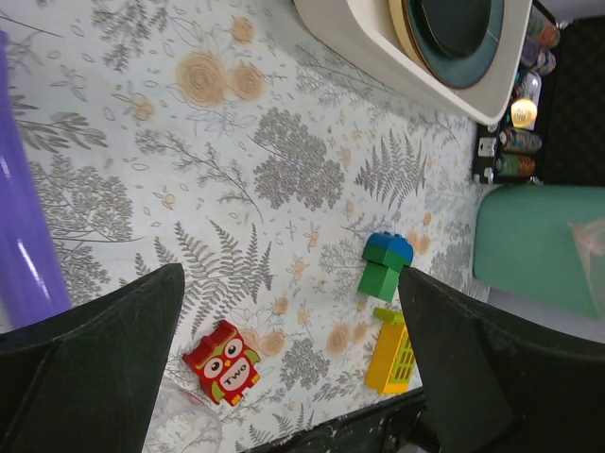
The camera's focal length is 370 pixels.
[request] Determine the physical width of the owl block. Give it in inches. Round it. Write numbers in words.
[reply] two inches
